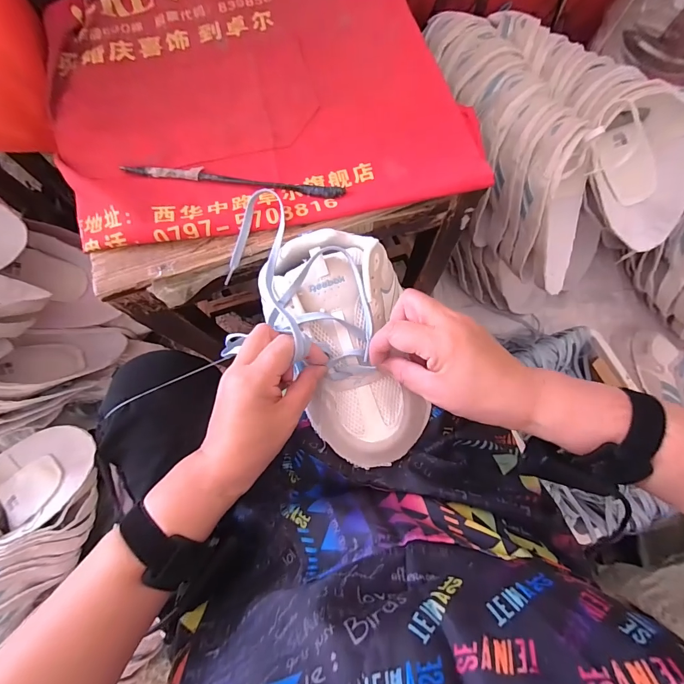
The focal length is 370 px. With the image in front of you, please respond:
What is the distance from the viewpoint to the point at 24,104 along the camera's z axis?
1.378 feet

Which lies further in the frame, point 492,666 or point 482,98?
point 482,98

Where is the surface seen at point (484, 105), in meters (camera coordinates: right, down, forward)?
(0.207, -0.344, 0.536)

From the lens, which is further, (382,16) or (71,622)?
(382,16)

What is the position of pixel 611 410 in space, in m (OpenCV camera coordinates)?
(0.187, 0.048, 0.252)

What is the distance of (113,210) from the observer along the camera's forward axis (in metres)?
0.371

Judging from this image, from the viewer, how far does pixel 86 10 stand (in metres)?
0.431

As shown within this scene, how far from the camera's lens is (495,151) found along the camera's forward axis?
0.538 metres

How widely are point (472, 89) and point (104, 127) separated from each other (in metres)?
0.490

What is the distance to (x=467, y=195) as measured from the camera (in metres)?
0.423

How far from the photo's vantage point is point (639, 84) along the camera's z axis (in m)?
0.539

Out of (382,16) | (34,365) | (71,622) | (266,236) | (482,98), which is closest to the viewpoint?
(71,622)

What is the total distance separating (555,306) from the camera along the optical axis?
0.775m

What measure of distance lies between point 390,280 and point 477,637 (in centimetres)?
27.8

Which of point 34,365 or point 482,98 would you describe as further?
point 34,365

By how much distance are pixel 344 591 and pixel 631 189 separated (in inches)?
28.91

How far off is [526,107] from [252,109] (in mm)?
386

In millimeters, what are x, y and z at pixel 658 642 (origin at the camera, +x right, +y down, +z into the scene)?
(142, 135, 161)

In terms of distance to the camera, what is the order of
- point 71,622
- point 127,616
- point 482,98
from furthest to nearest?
point 482,98 → point 127,616 → point 71,622

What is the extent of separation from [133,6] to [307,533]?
2.052ft

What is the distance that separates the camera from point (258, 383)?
11.09 inches

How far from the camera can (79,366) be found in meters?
0.642

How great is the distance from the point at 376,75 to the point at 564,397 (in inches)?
15.49
